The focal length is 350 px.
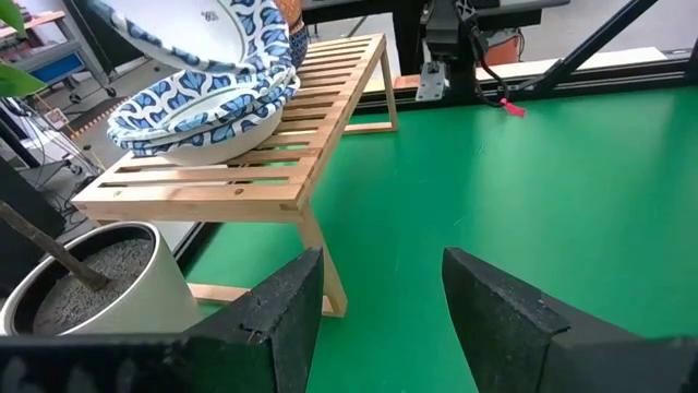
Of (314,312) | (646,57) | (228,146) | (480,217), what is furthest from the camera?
(646,57)

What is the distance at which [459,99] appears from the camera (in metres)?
0.660

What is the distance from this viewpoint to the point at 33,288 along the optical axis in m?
0.312

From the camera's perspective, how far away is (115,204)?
0.333 meters

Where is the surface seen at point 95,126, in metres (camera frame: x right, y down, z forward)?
(-2.626, -0.760, 3.580)

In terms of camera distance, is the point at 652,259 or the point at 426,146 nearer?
the point at 652,259

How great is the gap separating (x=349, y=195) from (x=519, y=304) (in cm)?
46.5

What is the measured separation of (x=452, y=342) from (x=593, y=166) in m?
0.316

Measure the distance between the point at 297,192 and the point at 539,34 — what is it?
122.25 inches

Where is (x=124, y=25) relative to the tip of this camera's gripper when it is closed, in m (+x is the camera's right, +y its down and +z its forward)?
(-0.166, -0.139, 0.131)

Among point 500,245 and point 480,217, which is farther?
point 480,217

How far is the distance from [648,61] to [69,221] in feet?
9.925

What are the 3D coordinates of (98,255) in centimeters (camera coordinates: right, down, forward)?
(-25.0, 5.5, 34.6)

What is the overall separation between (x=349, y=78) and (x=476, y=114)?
295 millimetres

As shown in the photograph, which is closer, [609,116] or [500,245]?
[500,245]

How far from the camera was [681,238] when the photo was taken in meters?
0.357

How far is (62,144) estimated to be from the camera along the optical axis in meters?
2.888

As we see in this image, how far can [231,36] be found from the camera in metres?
0.391

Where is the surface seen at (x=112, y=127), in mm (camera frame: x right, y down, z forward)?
(-213, -65, 312)

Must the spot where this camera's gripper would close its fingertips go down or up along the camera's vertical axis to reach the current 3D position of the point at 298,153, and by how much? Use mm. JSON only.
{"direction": "up", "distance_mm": 62}

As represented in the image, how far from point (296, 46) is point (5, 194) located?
2438 mm

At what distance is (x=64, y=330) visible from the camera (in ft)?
0.938

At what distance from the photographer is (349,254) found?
44.3cm

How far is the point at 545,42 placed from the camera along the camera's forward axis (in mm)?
2549

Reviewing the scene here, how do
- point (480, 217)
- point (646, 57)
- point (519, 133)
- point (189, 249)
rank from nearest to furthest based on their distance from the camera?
point (480, 217) → point (189, 249) → point (519, 133) → point (646, 57)

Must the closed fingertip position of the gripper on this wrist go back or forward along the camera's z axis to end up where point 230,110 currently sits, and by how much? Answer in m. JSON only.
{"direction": "forward", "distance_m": 0.170}

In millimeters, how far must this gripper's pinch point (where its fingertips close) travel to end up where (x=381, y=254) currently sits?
326
